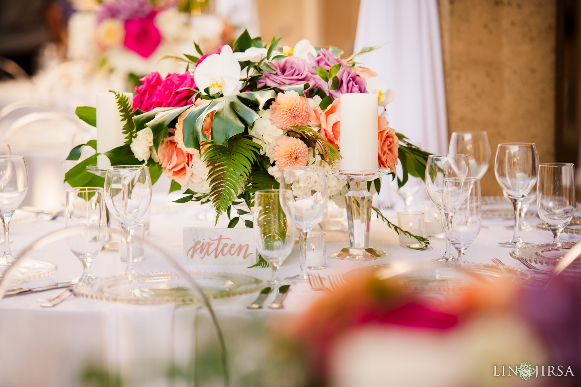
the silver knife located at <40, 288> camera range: 4.9 ft
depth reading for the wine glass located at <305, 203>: 4.9 ft
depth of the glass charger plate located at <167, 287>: 4.9 ft
